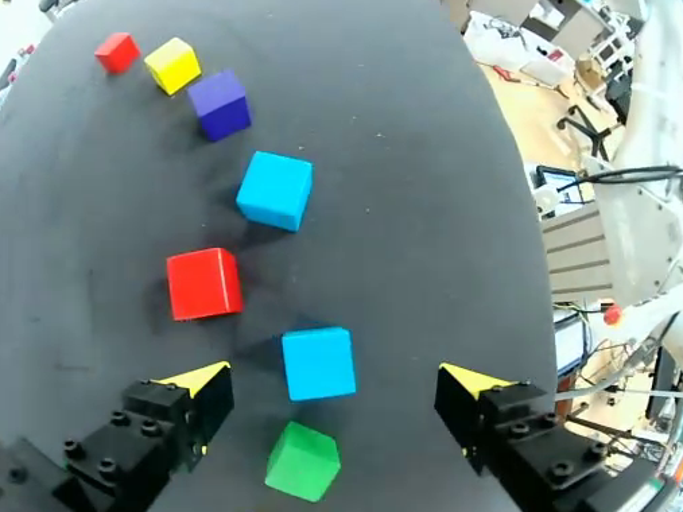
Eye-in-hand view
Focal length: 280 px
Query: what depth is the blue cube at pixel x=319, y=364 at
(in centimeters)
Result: 12.2
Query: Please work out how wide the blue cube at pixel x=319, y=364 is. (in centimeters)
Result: 3.2
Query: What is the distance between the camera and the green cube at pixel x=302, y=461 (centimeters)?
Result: 11.3
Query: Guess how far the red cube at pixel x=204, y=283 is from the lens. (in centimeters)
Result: 12.1
